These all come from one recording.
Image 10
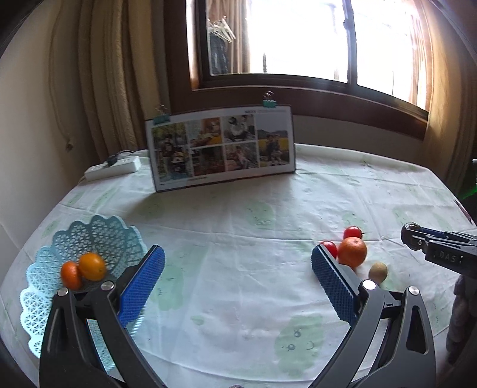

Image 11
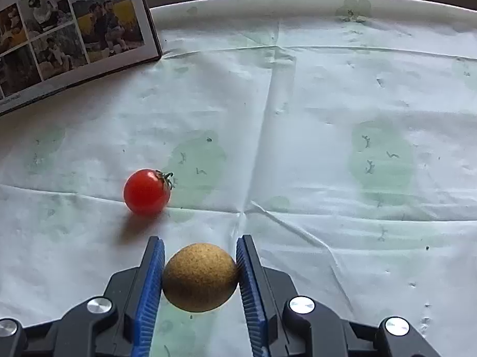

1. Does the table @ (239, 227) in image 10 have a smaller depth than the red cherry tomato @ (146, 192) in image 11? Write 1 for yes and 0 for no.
0
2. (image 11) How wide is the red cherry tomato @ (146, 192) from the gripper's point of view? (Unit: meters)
Around 0.028 m.
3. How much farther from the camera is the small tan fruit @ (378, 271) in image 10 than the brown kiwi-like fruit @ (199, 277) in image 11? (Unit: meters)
0.043 m.
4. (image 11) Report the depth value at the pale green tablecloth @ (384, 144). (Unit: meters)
Around 0.180 m.
